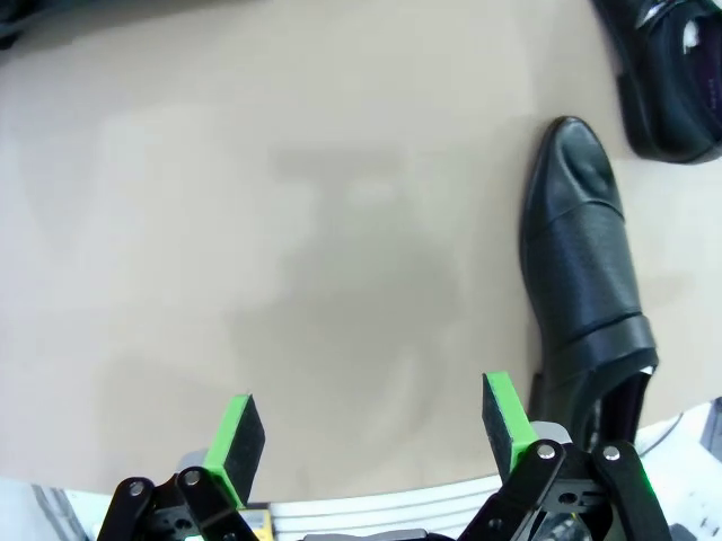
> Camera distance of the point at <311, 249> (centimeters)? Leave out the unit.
26.9
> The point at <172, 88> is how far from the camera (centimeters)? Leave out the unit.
23.4
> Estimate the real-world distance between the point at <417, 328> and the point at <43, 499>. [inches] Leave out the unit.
23.6
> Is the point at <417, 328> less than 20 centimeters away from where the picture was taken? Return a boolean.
false
